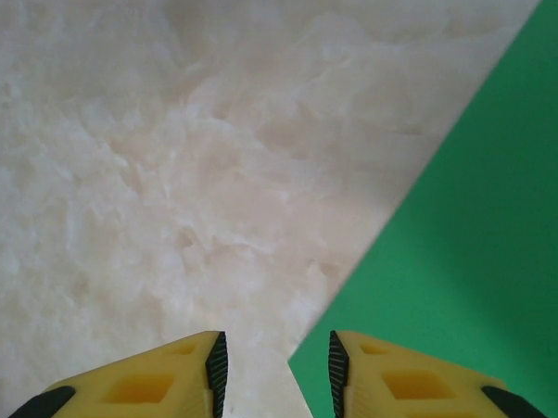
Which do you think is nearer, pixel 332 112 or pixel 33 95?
pixel 332 112

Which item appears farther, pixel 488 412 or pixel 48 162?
pixel 48 162

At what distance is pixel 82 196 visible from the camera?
28.1 centimetres

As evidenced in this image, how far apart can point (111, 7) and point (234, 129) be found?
15.4 centimetres

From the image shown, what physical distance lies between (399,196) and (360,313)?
0.190 feet

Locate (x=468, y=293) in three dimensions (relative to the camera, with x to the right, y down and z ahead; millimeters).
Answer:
(79, 35, 151)

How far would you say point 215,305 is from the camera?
21.5cm

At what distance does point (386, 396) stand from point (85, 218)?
27.5 cm

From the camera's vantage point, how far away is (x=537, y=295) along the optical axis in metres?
0.139

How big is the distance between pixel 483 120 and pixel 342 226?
7.5 cm

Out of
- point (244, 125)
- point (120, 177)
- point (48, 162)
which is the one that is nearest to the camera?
point (244, 125)

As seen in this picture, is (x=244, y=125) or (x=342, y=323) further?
(x=244, y=125)

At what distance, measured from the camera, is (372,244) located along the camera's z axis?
0.560ft

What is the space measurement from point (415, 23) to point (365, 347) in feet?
0.481

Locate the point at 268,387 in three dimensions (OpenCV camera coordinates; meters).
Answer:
(-0.006, 0.097, 0.197)

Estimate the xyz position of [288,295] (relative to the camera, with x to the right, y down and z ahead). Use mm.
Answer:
(5, 45, 192)

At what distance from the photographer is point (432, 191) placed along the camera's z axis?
15.8 centimetres

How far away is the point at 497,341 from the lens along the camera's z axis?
145 mm

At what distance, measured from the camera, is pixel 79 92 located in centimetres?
28.5

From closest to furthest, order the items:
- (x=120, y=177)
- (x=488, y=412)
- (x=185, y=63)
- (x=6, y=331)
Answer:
1. (x=488, y=412)
2. (x=185, y=63)
3. (x=120, y=177)
4. (x=6, y=331)

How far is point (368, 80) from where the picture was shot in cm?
17.3

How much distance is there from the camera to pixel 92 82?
0.278 meters

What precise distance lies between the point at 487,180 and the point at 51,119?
1.067ft
